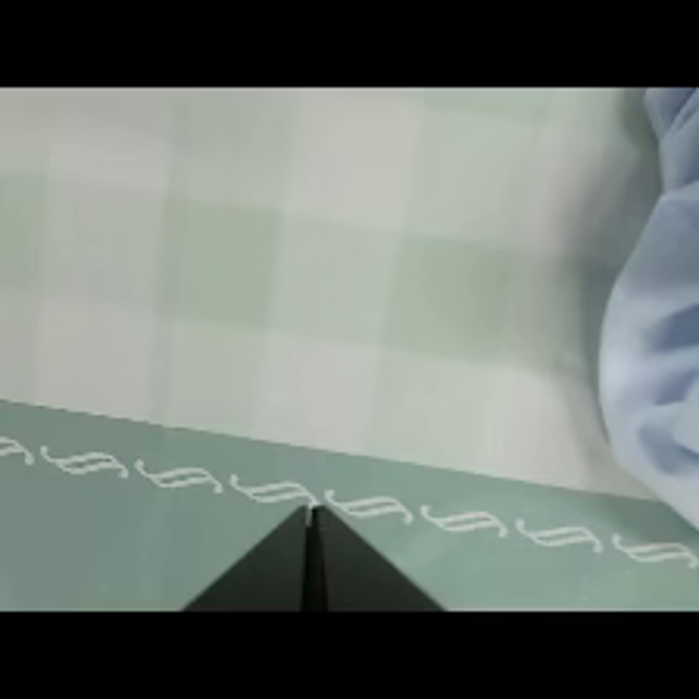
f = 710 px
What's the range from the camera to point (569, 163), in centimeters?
23.9 centimeters

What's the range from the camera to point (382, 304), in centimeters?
25.4 centimeters

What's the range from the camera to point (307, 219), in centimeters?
24.7 centimeters

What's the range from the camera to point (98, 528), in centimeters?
28.4 centimeters

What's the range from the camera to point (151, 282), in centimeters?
25.6 centimeters

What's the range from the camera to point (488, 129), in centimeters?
23.7 centimeters

